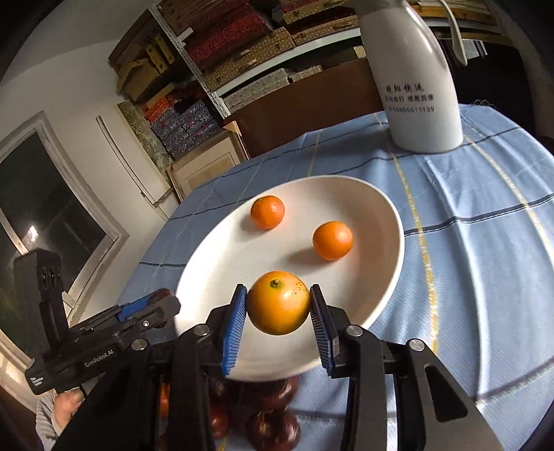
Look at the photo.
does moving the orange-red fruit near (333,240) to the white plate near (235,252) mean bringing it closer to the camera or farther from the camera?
Farther.
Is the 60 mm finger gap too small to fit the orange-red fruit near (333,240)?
No.
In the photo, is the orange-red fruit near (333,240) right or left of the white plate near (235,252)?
Right.
